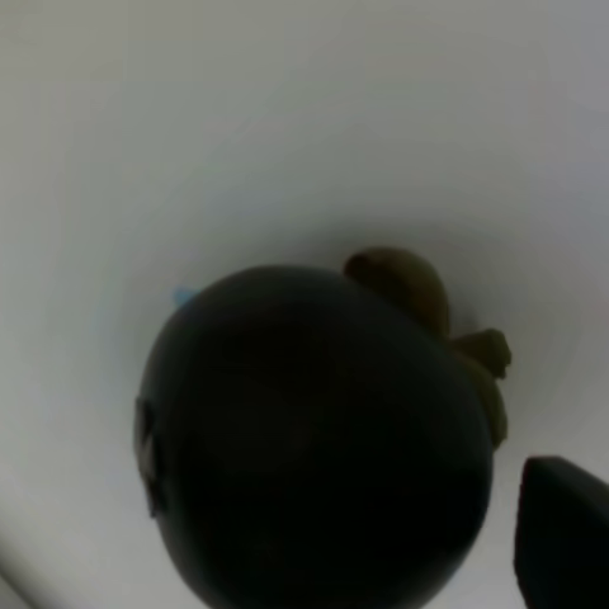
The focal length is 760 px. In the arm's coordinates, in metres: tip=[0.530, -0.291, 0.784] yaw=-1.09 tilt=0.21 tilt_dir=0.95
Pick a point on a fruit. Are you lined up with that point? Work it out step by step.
Fruit: pixel (317, 471)
Where the gripper would land: (232, 506)
Gap right in the image ≈ 0.013 m
Gap up in the image ≈ 0.009 m
Image right, in the arm's axes = (cos(yaw), sin(yaw)) = (cos(-1.09), sin(-1.09)) = (0.462, -0.887)
Image up, in the arm's axes = (-sin(yaw), cos(yaw)) = (0.887, 0.462)
Move = gap right × image right + gap up × image up = 0.013 × (0.462, -0.887) + 0.009 × (0.887, 0.462) = (0.014, -0.007) m
New position = tip + move = (0.530, -0.291) + (0.014, -0.007) = (0.544, -0.298) m
Distance to move = √(0.014² + (-0.007)²) = 0.016 m
Lined up (within 0.02 m)? 0.016 < 0.02, so yes
